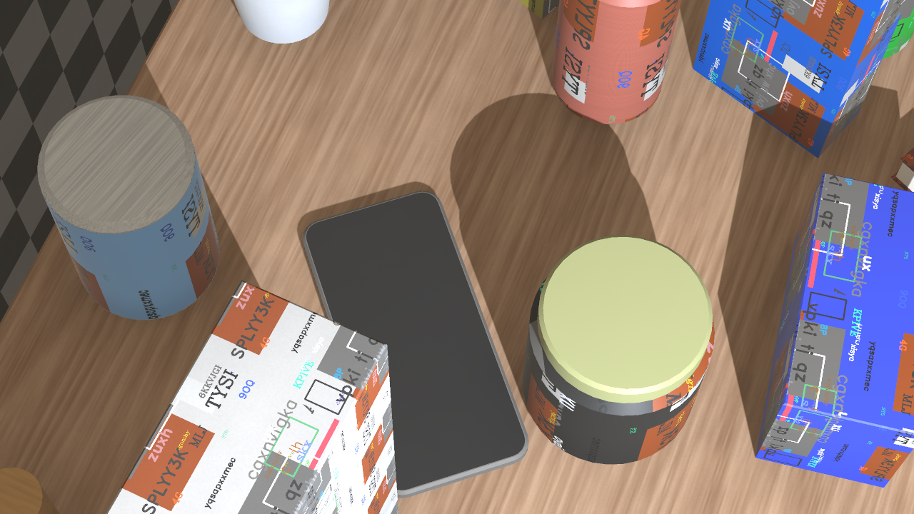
The estimated distance from the spot at (847, 478) to the can near (131, 205) is 37.6 centimetres.
The z-distance from the camera to the can near (131, 205) is 80.2 centimetres.
The real-world distance between the spot at (79, 108) and the phone near (427, 333) is approximately 20.7 centimetres.
As far as I can tell, the jar near (617, 349) is 78.9 centimetres from the camera.
As far as I can tell, the spot at (345, 385) is 58.3 centimetres from the camera.
